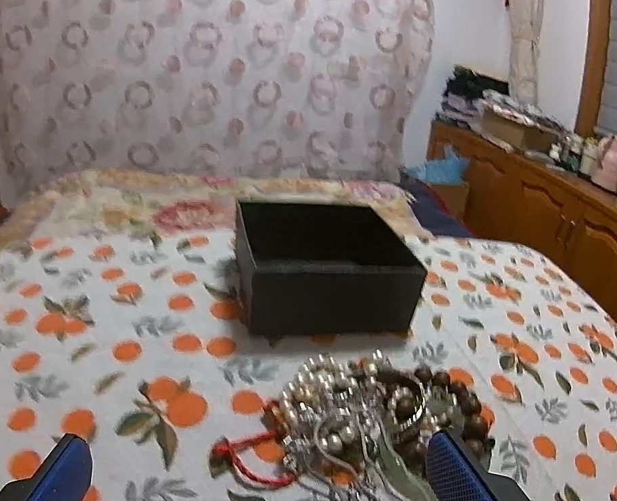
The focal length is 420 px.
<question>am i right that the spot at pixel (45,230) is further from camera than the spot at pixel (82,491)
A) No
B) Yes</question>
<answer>B</answer>
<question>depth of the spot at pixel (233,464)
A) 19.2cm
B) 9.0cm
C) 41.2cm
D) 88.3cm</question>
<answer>A</answer>
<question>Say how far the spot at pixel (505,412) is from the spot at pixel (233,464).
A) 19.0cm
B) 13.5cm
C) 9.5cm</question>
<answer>A</answer>
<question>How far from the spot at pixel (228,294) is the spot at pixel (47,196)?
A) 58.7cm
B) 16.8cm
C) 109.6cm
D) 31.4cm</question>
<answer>C</answer>
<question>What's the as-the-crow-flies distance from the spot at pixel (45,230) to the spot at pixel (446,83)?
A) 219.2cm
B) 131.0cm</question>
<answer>A</answer>
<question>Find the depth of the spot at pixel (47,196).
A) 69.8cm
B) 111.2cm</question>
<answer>B</answer>
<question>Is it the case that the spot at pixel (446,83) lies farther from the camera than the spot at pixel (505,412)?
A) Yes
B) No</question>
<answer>A</answer>
